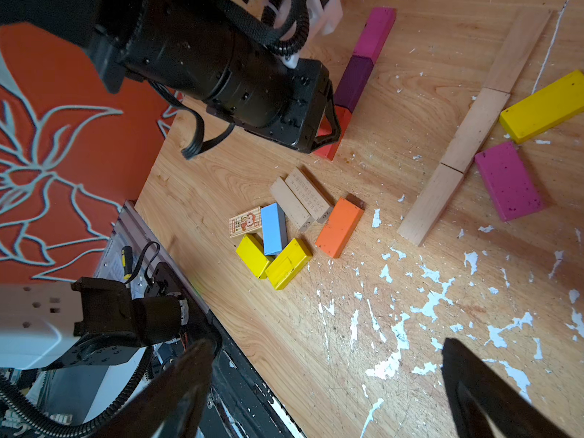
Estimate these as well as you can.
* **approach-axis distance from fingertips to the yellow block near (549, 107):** 6.3 inches.
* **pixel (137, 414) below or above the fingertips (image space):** Below.
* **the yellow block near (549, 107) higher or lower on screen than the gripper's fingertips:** Higher.
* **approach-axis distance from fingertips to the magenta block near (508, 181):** 5.4 inches.
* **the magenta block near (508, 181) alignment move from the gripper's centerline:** 6.0 inches to the right; 0.7 inches up.
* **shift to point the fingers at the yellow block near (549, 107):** 7.3 inches to the right; 2.8 inches up.
